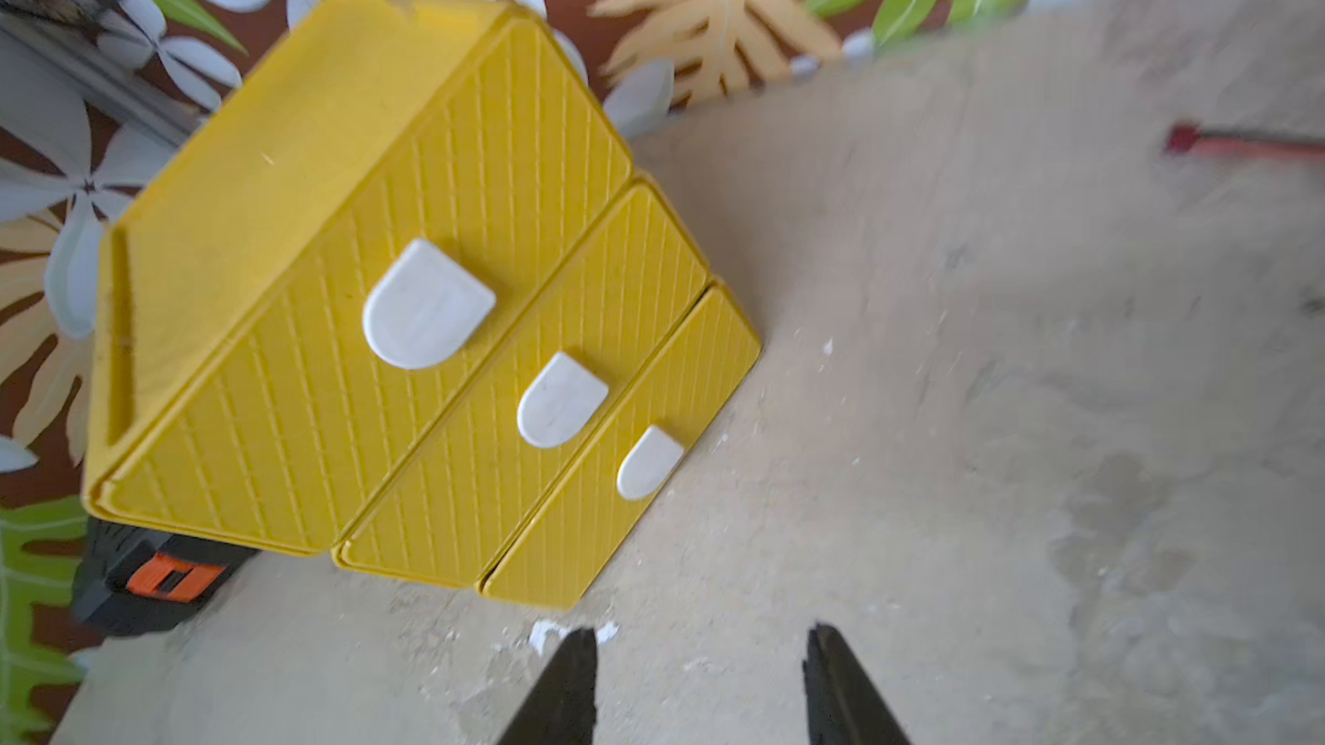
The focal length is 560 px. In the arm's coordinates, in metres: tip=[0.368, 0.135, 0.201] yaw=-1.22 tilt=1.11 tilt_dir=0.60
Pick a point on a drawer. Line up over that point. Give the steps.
Drawer: pixel (691, 377)
Where the gripper would land: (897, 708)
Offset right in the picture ≈ -0.073 m
Offset up in the picture ≈ 0.142 m
Picture right, in the arm's axes = (cos(yaw), sin(yaw)) = (cos(-1.22), sin(-1.22)) = (0.344, -0.939)
Picture up, in the arm's axes = (-sin(yaw), cos(yaw)) = (0.939, 0.344)
Move = offset right · picture right + offset up · picture up = -0.073 · (0.344, -0.939) + 0.142 · (0.939, 0.344) = (0.108, 0.117) m
Target = tip + move = (0.368, 0.135) + (0.108, 0.117) = (0.476, 0.252) m
Length of the move = √(0.108² + 0.117²) = 0.159 m
Already lined up (within 0.02 m)? 0.159 ≥ 0.02, so no
